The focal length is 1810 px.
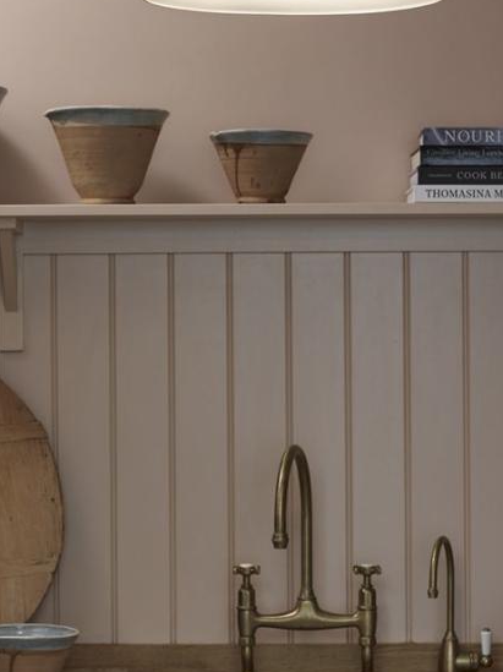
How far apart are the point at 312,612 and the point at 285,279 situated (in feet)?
1.93

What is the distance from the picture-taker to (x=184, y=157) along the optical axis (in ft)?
10.6

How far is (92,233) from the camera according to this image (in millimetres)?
3198

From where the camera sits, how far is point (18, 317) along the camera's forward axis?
3.20 meters

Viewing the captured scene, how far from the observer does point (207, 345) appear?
3222mm

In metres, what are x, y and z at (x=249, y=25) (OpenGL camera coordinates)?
(0.00, 0.56, -3.25)

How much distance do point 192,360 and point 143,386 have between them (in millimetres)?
99

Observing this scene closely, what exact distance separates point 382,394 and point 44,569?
67 cm

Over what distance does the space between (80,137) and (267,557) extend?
0.82 meters

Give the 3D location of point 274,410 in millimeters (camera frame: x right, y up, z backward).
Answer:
(41, -133, -3228)

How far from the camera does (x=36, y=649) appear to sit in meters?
2.86

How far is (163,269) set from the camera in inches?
127

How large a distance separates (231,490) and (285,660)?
316 mm

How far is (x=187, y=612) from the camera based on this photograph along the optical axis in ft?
10.6

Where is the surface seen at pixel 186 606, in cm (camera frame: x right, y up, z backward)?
(-12, -48, -322)

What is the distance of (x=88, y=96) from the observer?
3238 millimetres

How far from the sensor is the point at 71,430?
322 centimetres

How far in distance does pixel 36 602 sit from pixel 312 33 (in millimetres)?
1126
